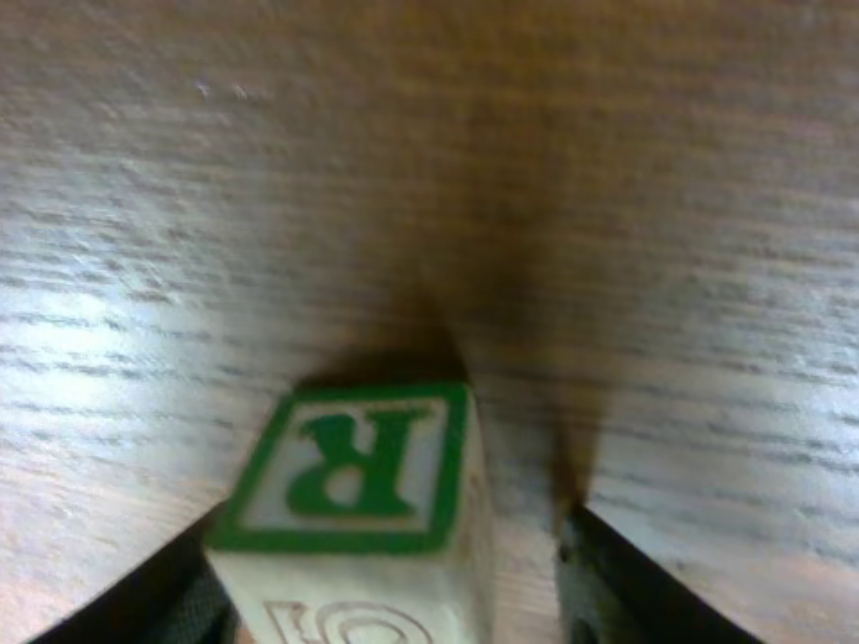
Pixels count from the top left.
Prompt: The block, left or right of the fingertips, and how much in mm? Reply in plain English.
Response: 5 mm to the left to line up with the block.

